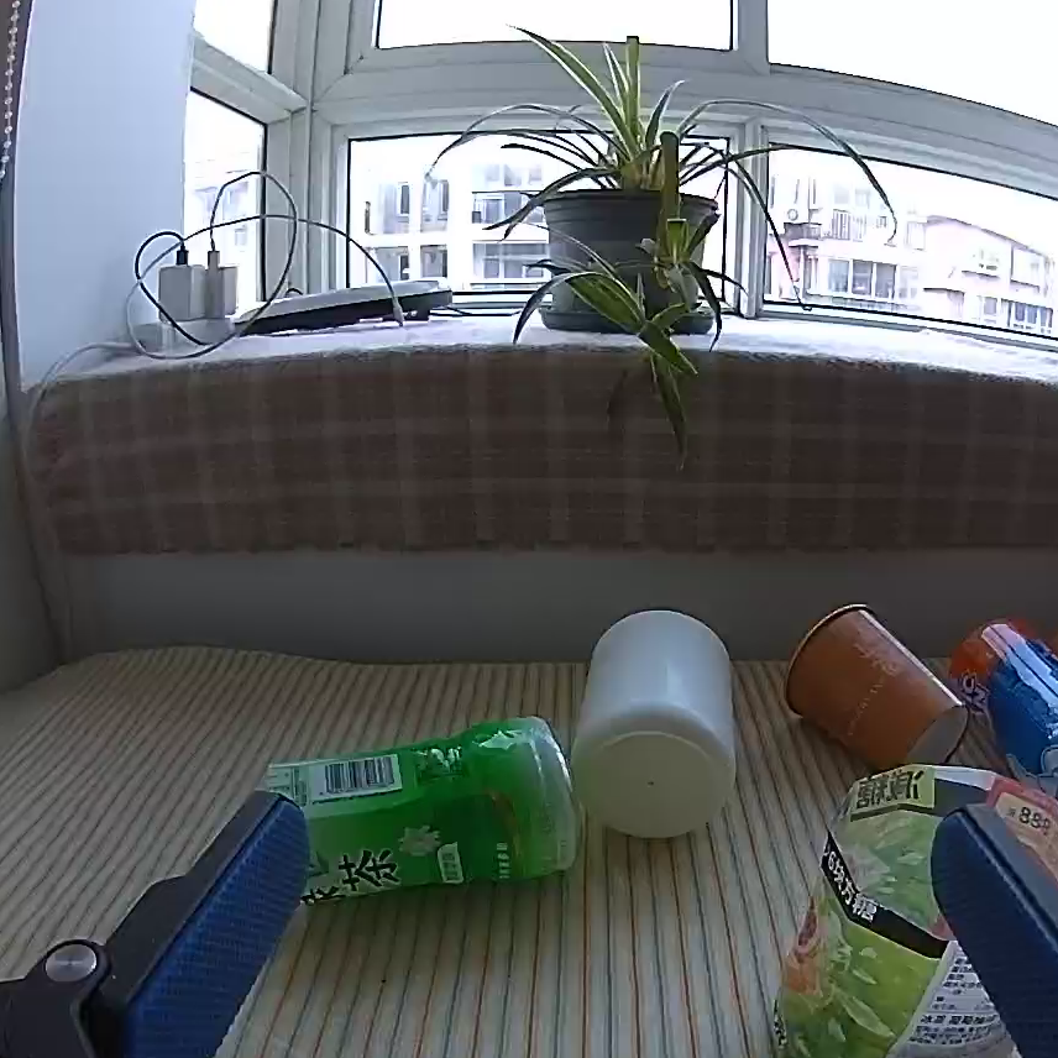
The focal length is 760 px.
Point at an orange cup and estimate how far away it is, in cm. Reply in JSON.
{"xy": [854, 681], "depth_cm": 37.3}
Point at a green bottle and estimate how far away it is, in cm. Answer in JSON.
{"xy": [462, 810], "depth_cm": 26.9}
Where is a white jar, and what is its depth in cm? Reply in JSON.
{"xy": [655, 732], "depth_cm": 30.5}
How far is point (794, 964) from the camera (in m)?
0.21
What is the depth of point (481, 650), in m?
0.53
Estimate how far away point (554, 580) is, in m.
0.51
